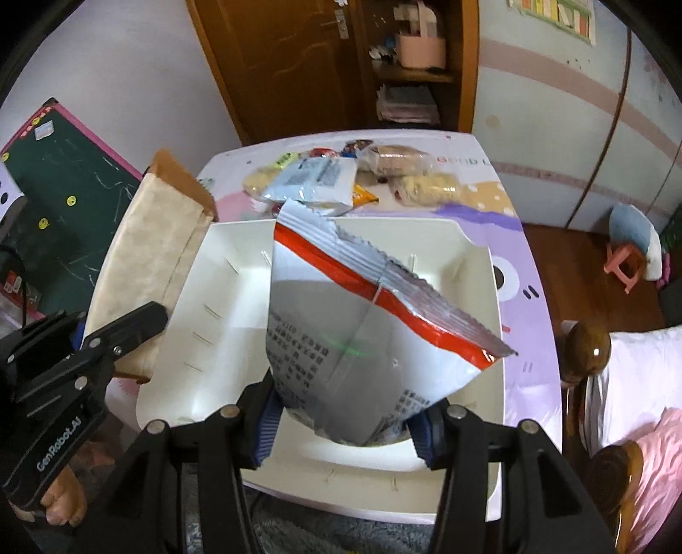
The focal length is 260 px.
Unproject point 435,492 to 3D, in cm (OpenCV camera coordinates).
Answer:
(7.5, 15.8, 15.2)

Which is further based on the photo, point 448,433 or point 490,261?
point 490,261

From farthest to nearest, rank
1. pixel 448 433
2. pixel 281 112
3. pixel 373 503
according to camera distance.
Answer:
pixel 281 112 → pixel 373 503 → pixel 448 433

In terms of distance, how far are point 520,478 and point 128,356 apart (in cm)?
18.8

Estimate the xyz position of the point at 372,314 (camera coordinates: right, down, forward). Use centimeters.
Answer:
(0.9, 0.6, 7.5)

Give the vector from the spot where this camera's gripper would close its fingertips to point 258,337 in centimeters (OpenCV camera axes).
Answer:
(-9.8, 1.6, 16.4)

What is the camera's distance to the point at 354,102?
1.23 m

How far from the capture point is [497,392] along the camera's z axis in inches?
6.06

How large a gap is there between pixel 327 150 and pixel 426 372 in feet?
1.51

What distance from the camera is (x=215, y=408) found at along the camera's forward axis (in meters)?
0.26

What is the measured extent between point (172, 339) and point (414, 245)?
27.7cm

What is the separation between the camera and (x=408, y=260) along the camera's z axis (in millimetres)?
282

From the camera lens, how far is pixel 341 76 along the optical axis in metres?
1.08

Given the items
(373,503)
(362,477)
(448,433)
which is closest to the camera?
(448,433)

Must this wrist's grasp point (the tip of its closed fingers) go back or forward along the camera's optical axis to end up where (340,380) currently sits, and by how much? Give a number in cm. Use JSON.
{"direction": "back", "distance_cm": 5.2}

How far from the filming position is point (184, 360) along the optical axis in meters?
0.25

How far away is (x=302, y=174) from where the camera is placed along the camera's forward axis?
35.9cm

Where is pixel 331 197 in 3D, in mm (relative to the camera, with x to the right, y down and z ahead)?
(-13, -126, 326)

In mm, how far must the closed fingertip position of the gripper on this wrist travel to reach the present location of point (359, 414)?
51

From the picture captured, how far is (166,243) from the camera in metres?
0.12

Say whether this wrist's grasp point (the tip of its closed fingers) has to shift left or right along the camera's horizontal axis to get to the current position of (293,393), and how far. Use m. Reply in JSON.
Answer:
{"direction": "left", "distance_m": 0.018}

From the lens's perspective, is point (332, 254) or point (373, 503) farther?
point (373, 503)

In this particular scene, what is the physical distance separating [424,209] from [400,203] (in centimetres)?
3.7

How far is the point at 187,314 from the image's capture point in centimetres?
25.9

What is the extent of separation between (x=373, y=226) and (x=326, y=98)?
1.46 meters
